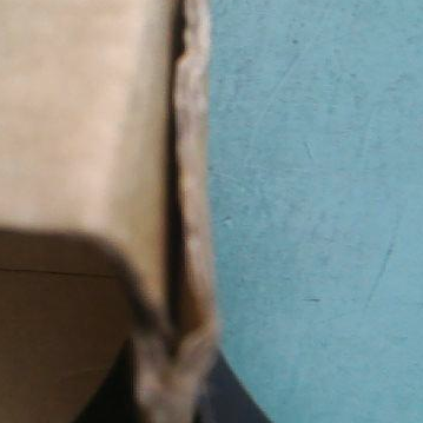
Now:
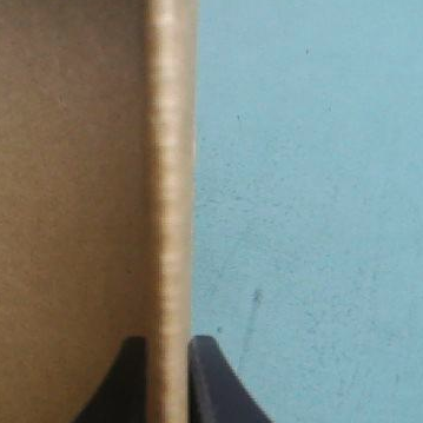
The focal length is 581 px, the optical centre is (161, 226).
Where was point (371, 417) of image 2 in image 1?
out of view
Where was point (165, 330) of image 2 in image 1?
moved
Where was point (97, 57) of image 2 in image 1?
out of view
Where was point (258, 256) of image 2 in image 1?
out of view
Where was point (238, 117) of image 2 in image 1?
out of view
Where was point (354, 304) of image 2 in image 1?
out of view
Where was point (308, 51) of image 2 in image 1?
out of view
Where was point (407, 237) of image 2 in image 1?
out of view
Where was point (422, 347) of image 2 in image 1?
out of view
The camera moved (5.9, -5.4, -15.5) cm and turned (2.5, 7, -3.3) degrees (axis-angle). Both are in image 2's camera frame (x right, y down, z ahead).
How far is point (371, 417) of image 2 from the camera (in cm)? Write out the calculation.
Same point in image 1: out of view, so can't triangulate
Depth: about 40.3 cm
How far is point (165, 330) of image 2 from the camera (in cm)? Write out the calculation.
Same point in image 1: it moved, so can't triangulate
Depth: about 9.0 cm
